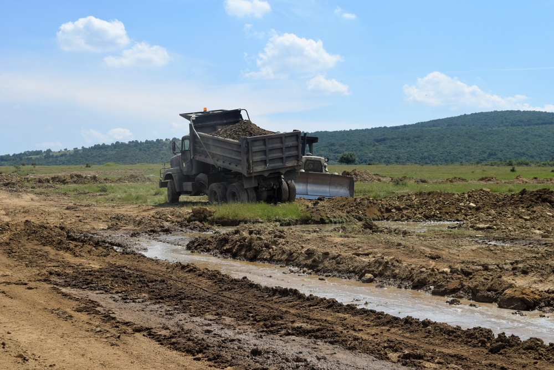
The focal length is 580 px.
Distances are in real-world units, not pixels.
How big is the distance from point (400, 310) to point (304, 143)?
51.2ft

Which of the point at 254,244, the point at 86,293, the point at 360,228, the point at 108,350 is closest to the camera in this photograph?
the point at 108,350

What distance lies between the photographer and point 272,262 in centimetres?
1094

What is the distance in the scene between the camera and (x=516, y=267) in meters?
9.04

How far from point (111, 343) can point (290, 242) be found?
20.9 ft

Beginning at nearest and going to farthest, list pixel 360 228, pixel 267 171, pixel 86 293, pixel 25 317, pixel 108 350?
pixel 108 350, pixel 25 317, pixel 86 293, pixel 360 228, pixel 267 171

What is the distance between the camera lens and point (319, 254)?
10461mm

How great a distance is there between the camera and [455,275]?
8555 millimetres

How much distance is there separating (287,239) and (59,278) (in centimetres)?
502

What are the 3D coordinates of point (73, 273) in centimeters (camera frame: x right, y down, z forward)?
(-329, 142, 931)

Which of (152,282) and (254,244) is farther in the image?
(254,244)

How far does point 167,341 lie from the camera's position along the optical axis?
5852 millimetres

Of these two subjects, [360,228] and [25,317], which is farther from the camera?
[360,228]

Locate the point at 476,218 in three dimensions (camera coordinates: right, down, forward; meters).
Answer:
(5.59, 0.95, 16.14)

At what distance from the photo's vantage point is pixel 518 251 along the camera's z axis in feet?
35.8

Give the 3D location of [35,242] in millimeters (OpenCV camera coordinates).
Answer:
(-5255, 1255, 12555)

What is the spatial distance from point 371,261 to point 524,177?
31.3 m

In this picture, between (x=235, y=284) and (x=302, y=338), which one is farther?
(x=235, y=284)

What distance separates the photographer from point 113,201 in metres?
24.4

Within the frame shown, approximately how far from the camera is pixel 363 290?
859 cm

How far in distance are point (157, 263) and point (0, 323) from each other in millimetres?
4148

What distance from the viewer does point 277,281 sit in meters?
9.28

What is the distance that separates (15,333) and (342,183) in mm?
16905
